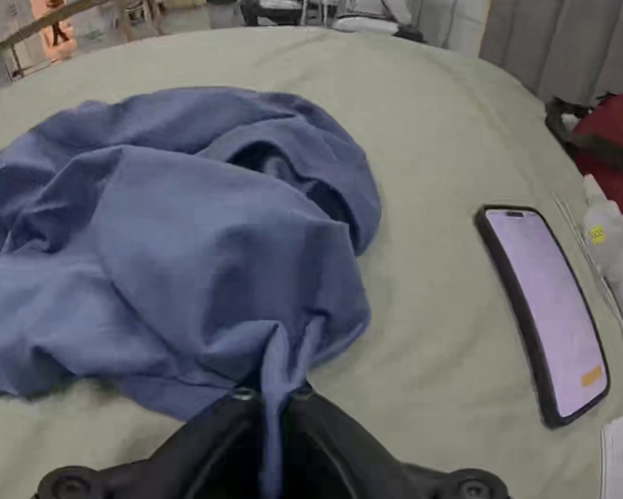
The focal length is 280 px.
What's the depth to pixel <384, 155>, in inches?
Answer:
8.9 in
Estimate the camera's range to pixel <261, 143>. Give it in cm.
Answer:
14.4 cm
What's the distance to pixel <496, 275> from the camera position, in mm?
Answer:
164 mm
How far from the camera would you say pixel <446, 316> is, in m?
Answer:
0.143 m
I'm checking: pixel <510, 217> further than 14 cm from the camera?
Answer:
yes
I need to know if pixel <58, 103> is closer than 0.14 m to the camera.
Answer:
no
